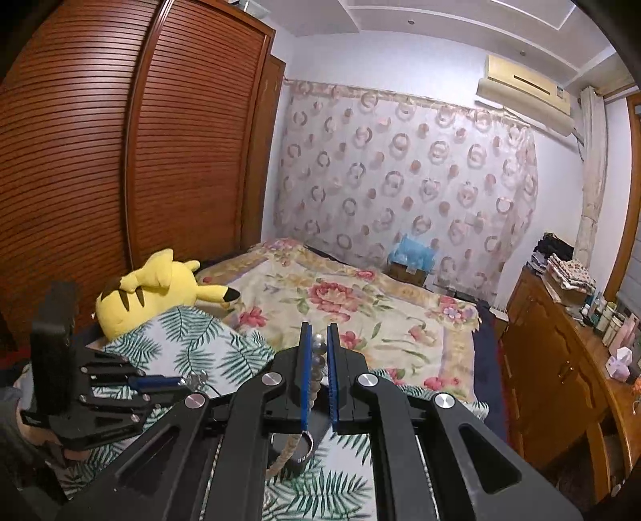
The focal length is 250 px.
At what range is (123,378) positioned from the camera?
16.4 centimetres

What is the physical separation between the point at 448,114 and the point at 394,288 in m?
1.470

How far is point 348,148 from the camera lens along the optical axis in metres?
1.923

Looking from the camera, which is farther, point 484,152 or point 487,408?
point 484,152

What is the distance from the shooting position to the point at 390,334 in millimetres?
995

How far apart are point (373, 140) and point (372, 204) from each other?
553 millimetres

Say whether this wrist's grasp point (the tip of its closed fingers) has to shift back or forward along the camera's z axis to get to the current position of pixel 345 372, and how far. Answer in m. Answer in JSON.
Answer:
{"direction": "back", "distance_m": 0.046}

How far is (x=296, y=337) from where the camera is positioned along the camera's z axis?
2.860 ft

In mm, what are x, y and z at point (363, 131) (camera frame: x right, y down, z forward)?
(375, -1168, 1818)

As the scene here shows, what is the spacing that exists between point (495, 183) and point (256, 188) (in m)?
2.107

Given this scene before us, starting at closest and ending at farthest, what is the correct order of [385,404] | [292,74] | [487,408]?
[385,404] → [487,408] → [292,74]

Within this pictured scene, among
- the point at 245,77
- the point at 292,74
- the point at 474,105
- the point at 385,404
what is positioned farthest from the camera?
the point at 292,74

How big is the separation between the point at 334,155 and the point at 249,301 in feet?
5.082

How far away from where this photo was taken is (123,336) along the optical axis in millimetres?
380

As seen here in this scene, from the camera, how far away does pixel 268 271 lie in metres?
1.286

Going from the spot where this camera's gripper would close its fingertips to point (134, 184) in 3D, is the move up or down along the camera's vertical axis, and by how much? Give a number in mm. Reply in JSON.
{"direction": "up", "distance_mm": 371}

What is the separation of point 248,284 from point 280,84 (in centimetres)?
204.9

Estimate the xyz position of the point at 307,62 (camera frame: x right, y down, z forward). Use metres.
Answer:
(-0.115, -2.020, 1.765)

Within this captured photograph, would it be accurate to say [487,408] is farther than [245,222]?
No

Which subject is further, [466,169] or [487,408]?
[466,169]

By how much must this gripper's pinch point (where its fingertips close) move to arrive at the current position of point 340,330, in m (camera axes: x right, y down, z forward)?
(0.083, 0.205, 0.843)

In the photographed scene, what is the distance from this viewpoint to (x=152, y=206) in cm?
84.6

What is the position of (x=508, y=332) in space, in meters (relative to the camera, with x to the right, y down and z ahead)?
(1.542, 0.510, 1.534)

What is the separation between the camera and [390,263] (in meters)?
1.967

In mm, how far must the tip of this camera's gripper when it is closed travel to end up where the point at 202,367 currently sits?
353

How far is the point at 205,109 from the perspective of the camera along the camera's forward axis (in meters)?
0.877

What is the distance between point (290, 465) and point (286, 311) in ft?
2.648
